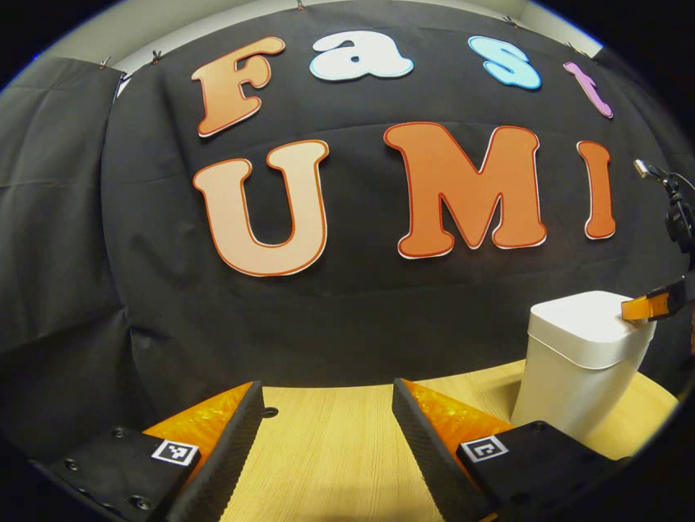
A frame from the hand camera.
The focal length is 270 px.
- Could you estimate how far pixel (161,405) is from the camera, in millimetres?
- The camera is separated from pixel (161,405) by 471 mm.
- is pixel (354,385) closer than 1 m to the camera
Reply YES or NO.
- YES
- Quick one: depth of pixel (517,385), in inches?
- In this image, the depth of pixel (517,385) is roughly 17.0 in.
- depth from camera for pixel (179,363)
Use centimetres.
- Pixel (179,363) sits 51.7 cm from the camera.
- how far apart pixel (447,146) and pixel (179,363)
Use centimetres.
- distance from pixel (447,146) to pixel (179,363) is roughly 82.7 cm
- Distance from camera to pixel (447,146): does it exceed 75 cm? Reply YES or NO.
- NO
